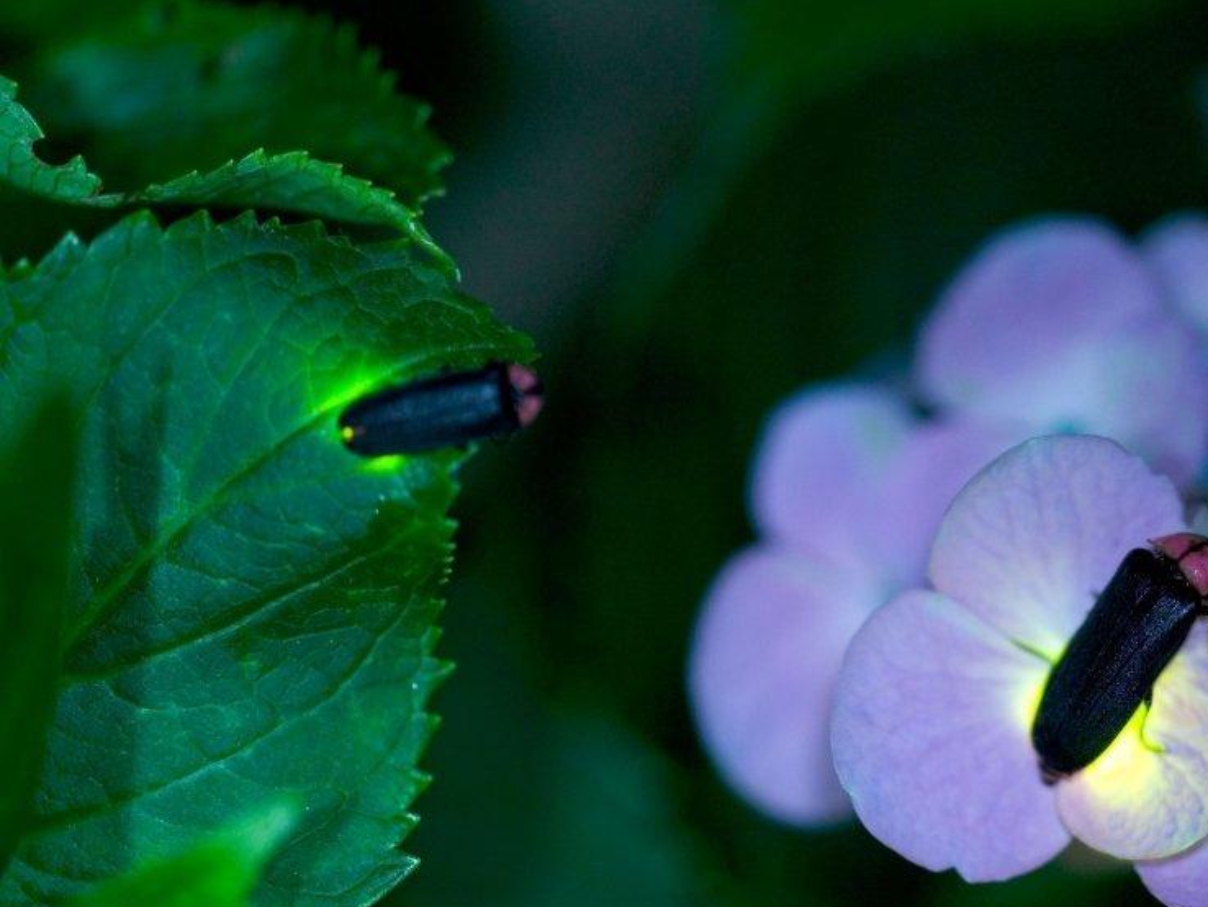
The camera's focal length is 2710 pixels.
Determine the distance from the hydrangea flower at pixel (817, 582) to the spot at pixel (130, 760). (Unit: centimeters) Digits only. 5.2
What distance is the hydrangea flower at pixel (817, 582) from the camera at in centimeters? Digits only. 16.9
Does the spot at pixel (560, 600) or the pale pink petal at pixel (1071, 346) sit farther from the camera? spot at pixel (560, 600)
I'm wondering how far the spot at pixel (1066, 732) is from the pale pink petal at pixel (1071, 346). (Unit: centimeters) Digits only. 3.5
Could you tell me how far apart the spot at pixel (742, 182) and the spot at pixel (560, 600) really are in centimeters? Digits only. 3.3
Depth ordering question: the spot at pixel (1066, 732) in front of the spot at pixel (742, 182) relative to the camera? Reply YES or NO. YES
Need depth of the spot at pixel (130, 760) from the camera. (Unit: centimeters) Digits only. 12.9
